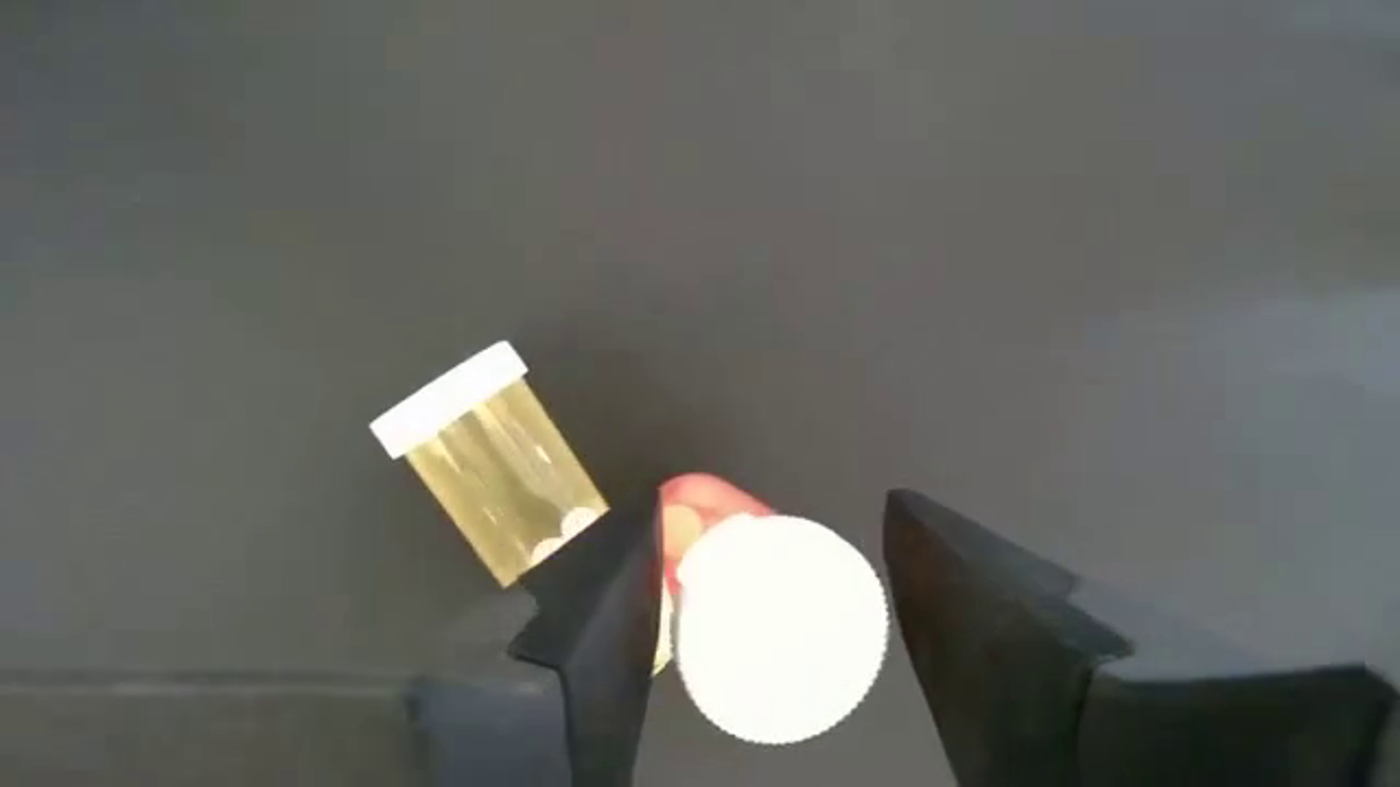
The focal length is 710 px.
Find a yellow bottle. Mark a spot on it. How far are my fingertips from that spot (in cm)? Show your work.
Where the fingertips would meet: pixel (771, 524), depth ≈ 11.0 cm
Yellow bottle: pixel (493, 464), depth ≈ 11.8 cm
Ahead = object depth − fingertip depth = 11.8 − 11.0 = 0.8 cm
Right of the fingertips ≈ -4.5 cm
Down from the fingertips ≈ -0.8 cm
Total distance = √(ahead² + right² + down²) = √(0.8² + (-4.5)² + (-0.8)²) = 4.6 cm
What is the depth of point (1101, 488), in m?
0.162
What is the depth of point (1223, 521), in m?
0.170
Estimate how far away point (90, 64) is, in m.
0.115
